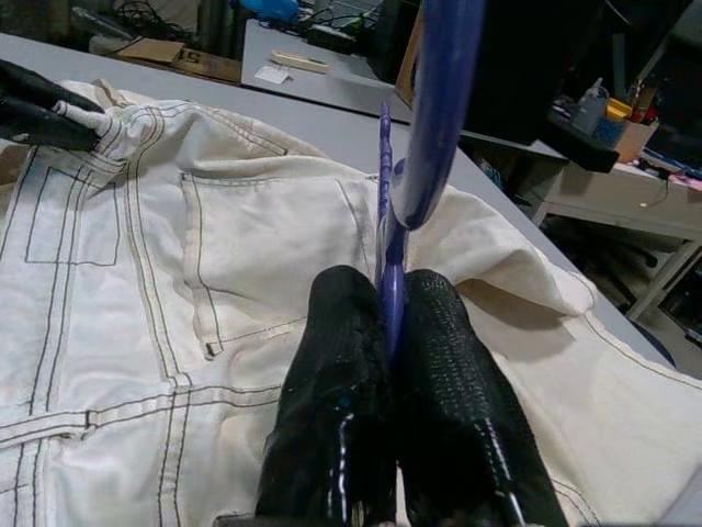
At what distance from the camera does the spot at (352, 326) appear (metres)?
0.069 m
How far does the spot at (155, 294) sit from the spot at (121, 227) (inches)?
2.6 in
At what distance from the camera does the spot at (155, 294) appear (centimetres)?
25.3 cm
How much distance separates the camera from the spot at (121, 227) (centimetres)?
28.8 cm
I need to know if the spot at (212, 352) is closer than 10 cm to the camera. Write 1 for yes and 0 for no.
0
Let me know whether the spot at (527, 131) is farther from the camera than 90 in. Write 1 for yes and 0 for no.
0
